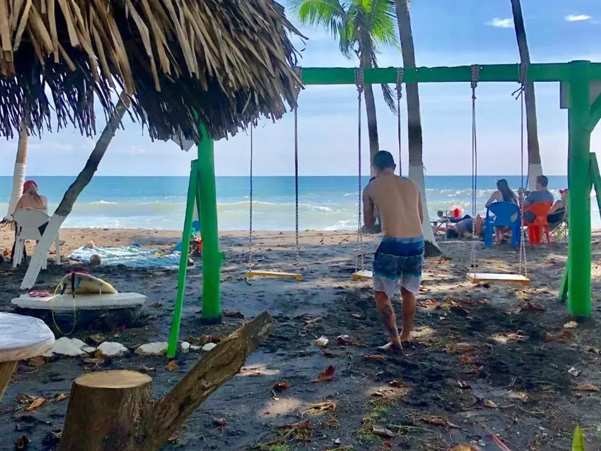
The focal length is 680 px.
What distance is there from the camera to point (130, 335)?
6.67 m

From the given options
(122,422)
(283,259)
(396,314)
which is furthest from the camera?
(283,259)

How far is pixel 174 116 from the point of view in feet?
15.0

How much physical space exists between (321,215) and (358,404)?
37.4 metres

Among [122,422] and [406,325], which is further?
[406,325]

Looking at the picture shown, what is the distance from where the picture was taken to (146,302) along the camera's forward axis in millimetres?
8071

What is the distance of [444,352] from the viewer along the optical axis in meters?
6.16

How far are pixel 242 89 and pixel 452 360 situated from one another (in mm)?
3334

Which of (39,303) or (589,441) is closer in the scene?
(589,441)

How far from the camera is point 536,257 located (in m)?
12.7

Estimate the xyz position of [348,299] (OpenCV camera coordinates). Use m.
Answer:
(0.58, 0.91, 8.39)

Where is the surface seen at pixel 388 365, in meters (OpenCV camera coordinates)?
(0.72, 1.15, 5.72)

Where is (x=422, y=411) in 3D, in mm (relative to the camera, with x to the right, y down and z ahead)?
(804, 1235, 4628)

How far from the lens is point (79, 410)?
329 cm

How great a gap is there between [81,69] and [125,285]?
6483 mm

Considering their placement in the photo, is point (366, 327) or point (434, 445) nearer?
point (434, 445)

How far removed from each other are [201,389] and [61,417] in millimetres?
1497

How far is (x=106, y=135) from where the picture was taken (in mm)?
9733

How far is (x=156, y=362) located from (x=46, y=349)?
290cm

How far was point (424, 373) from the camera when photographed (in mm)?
5479

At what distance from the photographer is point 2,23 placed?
8.21 feet

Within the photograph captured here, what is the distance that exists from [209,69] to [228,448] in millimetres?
2160

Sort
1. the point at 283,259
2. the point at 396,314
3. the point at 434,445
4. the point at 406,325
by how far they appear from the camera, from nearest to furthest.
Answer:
the point at 434,445, the point at 406,325, the point at 396,314, the point at 283,259
